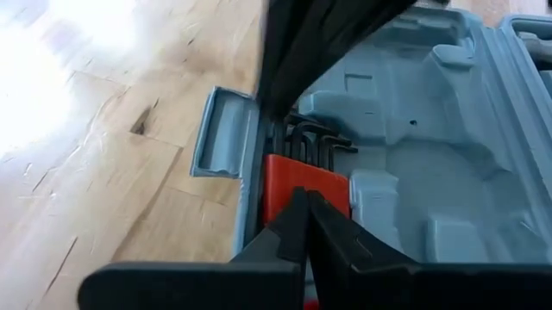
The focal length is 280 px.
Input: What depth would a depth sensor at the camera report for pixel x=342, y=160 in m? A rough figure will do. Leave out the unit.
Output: 0.14
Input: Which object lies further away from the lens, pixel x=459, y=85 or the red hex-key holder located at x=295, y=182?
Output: pixel x=459, y=85
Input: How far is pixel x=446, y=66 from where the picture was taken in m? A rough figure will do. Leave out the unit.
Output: 0.16
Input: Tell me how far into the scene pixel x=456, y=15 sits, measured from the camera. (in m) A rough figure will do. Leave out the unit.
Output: 0.17
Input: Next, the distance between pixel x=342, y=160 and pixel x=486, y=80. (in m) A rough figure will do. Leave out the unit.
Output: 0.10
